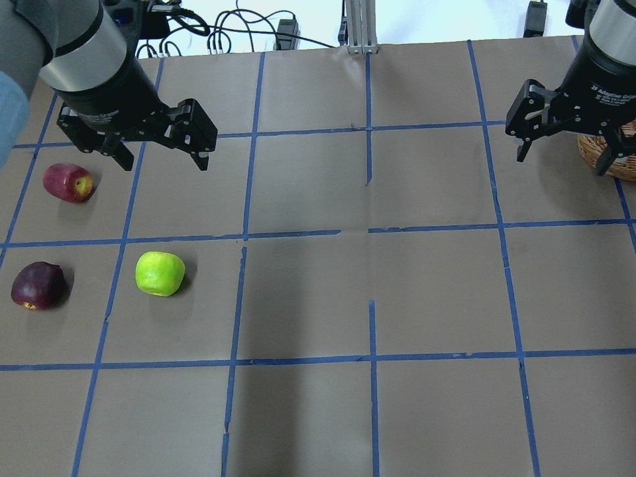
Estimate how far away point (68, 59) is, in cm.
35.7
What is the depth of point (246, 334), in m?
0.814
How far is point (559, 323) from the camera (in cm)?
79.5
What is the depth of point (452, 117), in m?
0.984
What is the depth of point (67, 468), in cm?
74.1
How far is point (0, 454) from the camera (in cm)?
75.2
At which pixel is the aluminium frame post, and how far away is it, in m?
(361, 14), 0.971 m
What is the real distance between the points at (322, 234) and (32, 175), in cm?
64.1
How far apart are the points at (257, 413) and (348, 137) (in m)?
0.564
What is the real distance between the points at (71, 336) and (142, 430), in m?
0.227
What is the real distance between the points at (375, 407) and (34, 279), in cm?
63.0
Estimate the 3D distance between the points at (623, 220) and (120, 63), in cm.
84.8
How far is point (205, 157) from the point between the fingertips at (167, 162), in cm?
6.0
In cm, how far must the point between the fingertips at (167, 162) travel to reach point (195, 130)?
10.5
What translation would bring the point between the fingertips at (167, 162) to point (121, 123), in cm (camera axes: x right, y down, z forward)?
1.1, -1.6, -12.8
